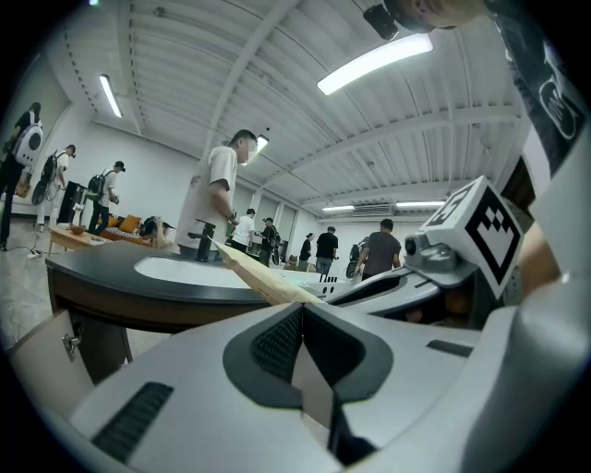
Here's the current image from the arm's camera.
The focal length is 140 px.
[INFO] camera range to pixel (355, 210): 4.36 metres
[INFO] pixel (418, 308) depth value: 0.07 metres
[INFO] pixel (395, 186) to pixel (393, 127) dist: 1.74 metres
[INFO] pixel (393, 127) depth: 1.37 metres
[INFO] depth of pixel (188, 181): 2.93 metres
